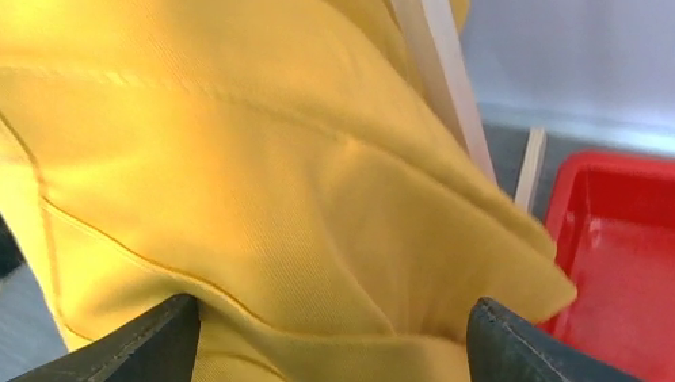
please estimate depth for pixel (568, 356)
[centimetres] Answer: 9.9 centimetres
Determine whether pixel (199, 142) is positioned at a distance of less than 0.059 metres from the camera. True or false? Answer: false
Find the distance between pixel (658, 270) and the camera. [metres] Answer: 0.452 metres
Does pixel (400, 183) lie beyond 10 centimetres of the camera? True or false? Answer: true
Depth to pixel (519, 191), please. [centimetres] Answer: 51.6 centimetres
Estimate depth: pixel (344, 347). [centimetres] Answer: 14.2 centimetres
